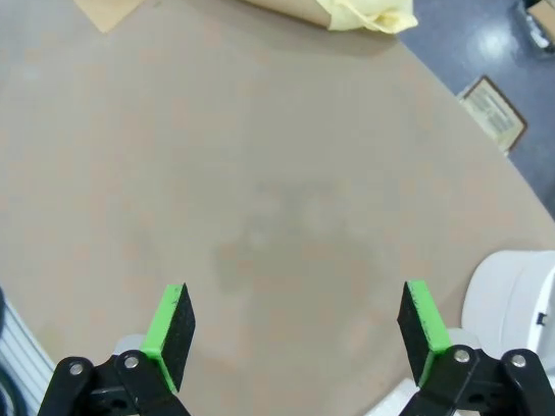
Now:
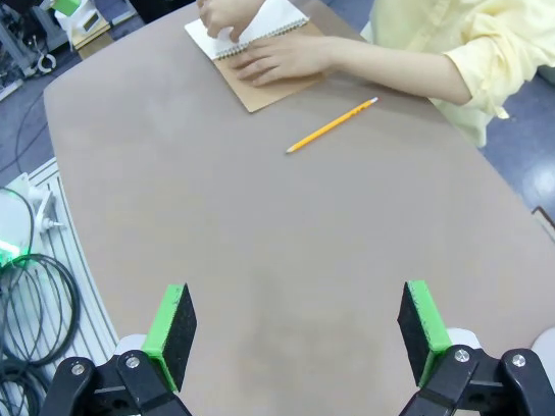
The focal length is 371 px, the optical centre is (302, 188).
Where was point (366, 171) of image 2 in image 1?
[242, 78]
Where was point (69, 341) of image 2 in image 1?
[1, 320]
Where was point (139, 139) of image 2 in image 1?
out of view
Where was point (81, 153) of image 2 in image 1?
out of view
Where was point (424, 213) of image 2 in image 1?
[321, 122]
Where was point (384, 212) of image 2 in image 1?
[268, 128]
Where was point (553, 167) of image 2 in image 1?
[499, 32]
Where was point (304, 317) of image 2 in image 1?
[189, 272]
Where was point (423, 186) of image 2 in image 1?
[318, 86]
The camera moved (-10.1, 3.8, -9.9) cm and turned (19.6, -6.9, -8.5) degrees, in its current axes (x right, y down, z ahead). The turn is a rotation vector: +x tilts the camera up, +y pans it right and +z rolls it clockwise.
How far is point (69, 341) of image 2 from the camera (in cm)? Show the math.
Match in image 1: (1, 320)
Lens distortion: too large to triangulate
Depth by eye ≈ 54.6 cm
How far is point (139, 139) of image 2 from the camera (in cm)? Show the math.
Match in image 1: out of view, so can't triangulate
Depth by eye ≈ 55.8 cm
